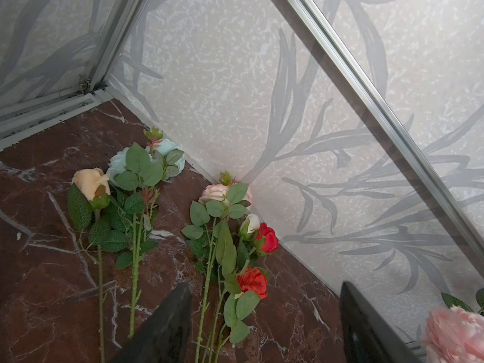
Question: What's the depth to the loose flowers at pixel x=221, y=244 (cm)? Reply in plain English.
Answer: From the viewpoint of this photo, the loose flowers at pixel x=221, y=244 are 44.5 cm away.

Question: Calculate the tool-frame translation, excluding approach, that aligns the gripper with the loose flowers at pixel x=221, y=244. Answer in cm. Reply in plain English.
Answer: Aligning the claw with the loose flowers at pixel x=221, y=244 in the tool frame takes 7.8 cm to the left and 24.1 cm down.

